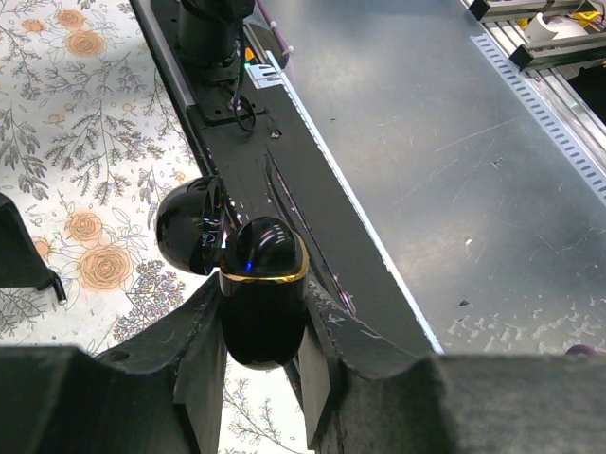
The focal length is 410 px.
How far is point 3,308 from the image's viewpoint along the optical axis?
28.6 cm

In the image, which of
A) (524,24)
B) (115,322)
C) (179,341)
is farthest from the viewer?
(524,24)

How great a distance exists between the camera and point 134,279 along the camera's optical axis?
326 mm

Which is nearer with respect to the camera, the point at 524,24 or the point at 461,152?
the point at 461,152

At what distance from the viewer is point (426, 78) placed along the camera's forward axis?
0.562 metres

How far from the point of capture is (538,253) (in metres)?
0.477

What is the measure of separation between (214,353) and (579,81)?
2.699 feet

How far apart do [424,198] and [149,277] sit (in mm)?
302

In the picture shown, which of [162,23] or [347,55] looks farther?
[347,55]

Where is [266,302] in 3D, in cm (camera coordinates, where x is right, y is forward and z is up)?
(-0.9, 9.7, -1.8)

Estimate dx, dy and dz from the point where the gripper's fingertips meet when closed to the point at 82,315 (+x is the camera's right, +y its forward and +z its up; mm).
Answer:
(-156, 153, -49)

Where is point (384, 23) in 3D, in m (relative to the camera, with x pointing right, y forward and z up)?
(0.116, 0.594, 0.292)

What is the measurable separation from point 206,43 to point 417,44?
1.062ft

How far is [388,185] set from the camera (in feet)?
1.492

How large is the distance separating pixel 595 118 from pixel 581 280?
0.304 metres

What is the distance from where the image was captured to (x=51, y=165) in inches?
13.67

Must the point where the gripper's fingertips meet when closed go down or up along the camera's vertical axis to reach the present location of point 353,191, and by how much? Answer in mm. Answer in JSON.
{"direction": "up", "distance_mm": 58}

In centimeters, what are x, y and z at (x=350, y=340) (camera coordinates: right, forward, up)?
(1.0, 8.6, -2.4)

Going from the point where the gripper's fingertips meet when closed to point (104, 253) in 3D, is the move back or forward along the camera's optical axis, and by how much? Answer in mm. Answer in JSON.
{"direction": "forward", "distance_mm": 179}

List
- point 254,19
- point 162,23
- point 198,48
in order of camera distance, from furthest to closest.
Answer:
point 254,19 > point 162,23 > point 198,48

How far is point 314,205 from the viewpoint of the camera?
41.0 cm

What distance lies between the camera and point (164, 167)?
0.382 m

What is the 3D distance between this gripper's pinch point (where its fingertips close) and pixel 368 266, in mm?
261

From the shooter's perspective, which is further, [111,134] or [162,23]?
[162,23]

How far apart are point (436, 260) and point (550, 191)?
0.216 meters

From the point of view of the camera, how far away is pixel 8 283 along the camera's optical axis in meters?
0.238

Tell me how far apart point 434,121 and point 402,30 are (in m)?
0.168
